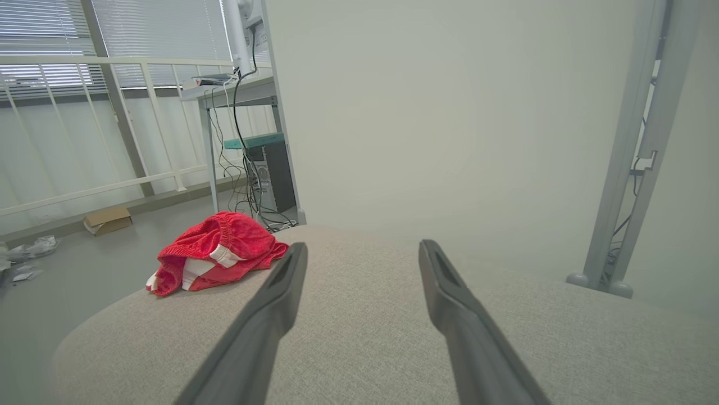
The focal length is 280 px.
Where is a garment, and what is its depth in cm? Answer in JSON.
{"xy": [219, 247], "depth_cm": 37.2}
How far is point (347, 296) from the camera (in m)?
0.350
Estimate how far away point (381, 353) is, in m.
0.262
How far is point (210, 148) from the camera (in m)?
1.617
